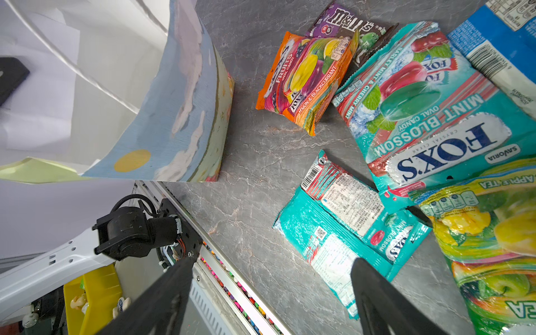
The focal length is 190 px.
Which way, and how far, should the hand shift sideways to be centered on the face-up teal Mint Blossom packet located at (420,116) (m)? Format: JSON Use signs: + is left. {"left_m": -0.152}
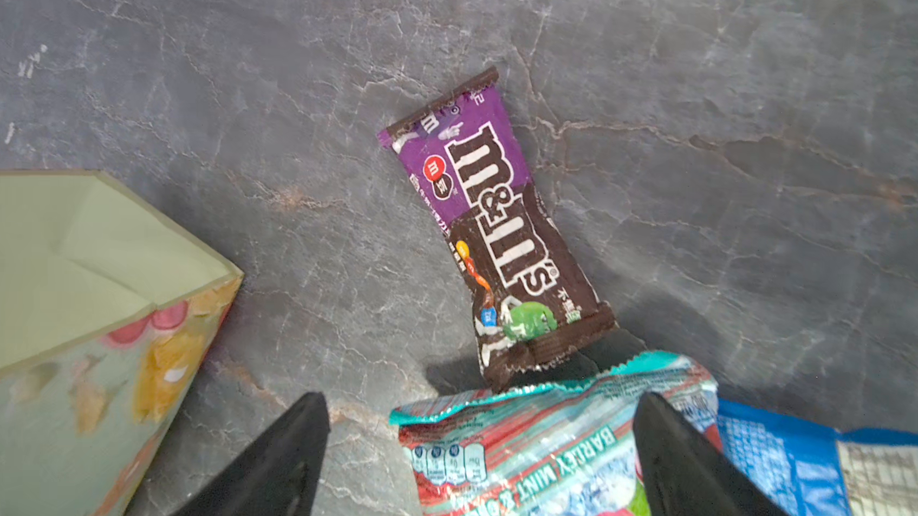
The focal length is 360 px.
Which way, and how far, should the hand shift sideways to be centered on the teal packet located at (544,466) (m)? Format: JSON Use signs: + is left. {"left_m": -0.024}
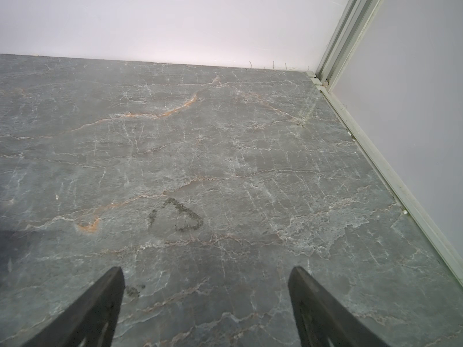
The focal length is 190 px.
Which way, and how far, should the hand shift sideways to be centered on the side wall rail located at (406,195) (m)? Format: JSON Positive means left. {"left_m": -0.225}
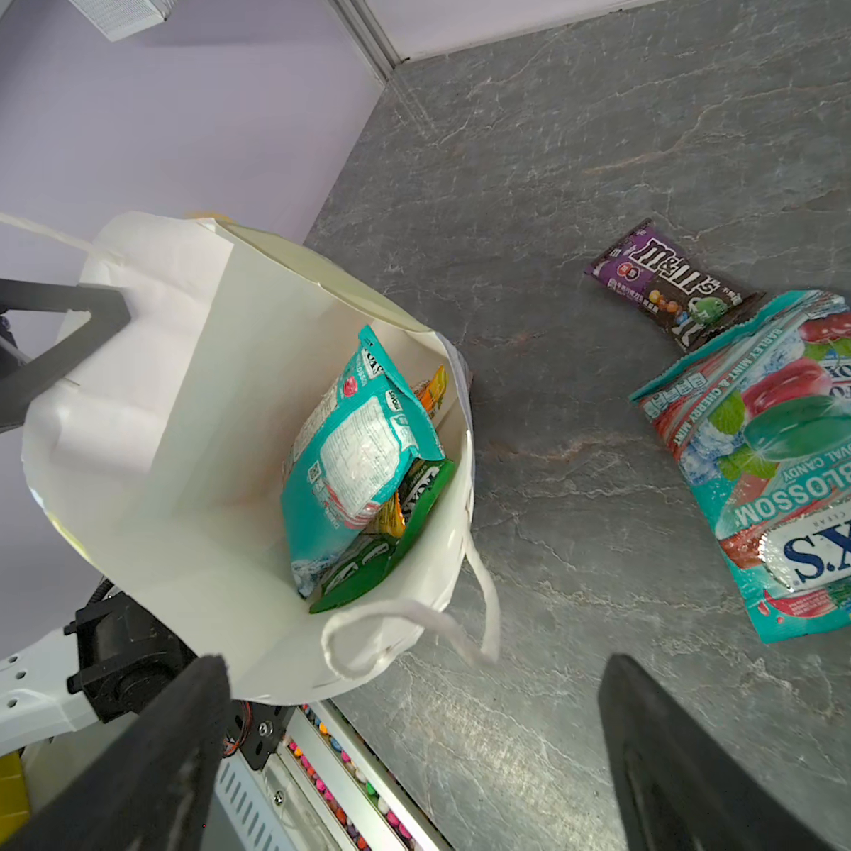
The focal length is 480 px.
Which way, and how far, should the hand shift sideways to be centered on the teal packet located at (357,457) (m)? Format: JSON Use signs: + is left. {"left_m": 0.033}
